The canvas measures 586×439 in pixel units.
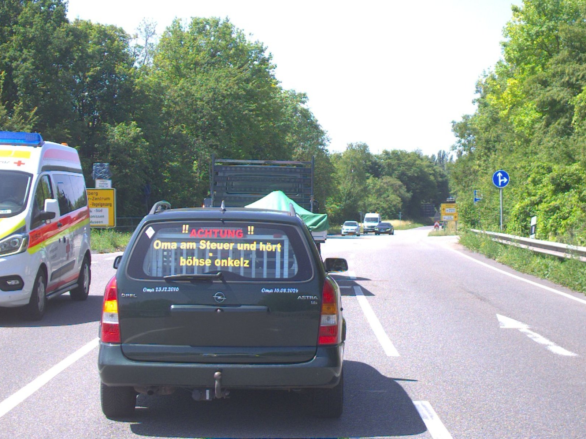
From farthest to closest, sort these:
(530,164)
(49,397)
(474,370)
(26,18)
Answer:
(26,18) > (530,164) > (474,370) > (49,397)

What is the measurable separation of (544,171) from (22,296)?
31947mm

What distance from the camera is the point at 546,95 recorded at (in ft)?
163

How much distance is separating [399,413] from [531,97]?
5173 cm

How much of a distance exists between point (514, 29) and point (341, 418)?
5035 cm

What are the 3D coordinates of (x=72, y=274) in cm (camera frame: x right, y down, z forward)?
(-299, 75, 1702)

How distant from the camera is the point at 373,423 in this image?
340 inches

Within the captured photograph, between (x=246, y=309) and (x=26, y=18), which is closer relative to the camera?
(x=246, y=309)

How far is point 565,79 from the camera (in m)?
50.1

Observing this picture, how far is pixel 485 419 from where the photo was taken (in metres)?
8.93

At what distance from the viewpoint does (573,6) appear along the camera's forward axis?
168 feet

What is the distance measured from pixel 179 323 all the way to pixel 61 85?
6116cm

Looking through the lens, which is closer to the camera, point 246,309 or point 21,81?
point 246,309

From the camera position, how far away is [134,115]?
7662 centimetres

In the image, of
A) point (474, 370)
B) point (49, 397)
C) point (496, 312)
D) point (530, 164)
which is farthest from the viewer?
point (530, 164)

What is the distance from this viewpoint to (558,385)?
10.5 meters

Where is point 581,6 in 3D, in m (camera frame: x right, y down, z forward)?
(11.64, -8.54, 50.57)

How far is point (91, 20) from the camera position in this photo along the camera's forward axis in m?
71.2

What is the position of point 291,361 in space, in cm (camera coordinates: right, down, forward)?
(-1, 88, 783)

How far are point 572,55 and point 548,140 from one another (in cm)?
363

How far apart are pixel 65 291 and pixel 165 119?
2493 inches

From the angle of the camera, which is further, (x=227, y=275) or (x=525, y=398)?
(x=525, y=398)

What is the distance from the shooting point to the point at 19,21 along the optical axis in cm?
6783
